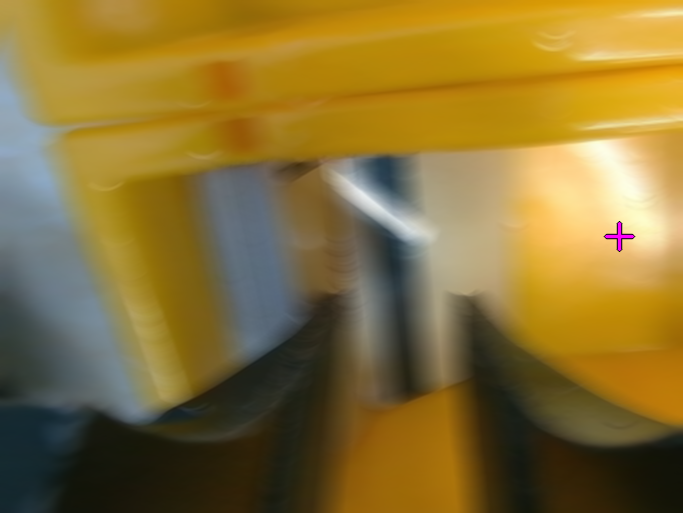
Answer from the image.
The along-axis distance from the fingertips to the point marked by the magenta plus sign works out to 32 millimeters.
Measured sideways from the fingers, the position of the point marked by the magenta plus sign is 69 millimeters to the right.
